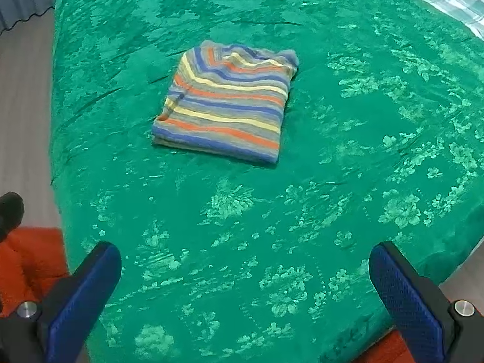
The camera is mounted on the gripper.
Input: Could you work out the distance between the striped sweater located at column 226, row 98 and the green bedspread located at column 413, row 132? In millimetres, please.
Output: About 323 mm
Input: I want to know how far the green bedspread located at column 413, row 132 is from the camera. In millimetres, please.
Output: About 457 mm
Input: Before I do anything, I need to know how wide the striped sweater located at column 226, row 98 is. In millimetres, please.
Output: About 186 mm
